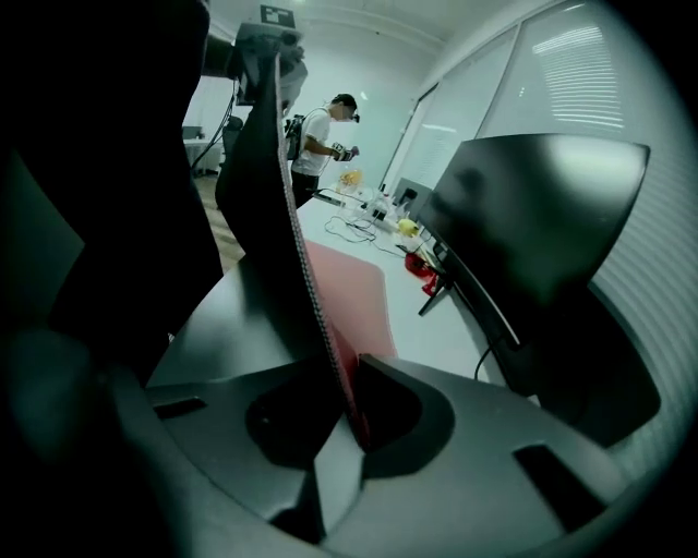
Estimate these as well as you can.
Q: Q: distance between the surface at (485, 306) and the surface at (305, 219), in cm?
A: 53.2 cm
Q: quick q: the surface at (434, 316) farther from cam than the surface at (492, 244)? Write 1 for yes and 0 for no.
A: 1
Q: How far back from the lens is the surface at (486, 180), in cm?
A: 31.5 cm
Q: between the surface at (364, 331) and the surface at (402, 176) which is further from camera
A: The surface at (402, 176)
Q: Say which is more distant from the camera: the surface at (485, 306) or the surface at (305, 219).
A: The surface at (305, 219)
Q: The surface at (434, 316) from the surface at (486, 180), distance, in cm?
A: 37.0 cm
Q: Determine the distance from the surface at (492, 244) to the surface at (364, 331). I need it in cm.
A: 29.9 cm
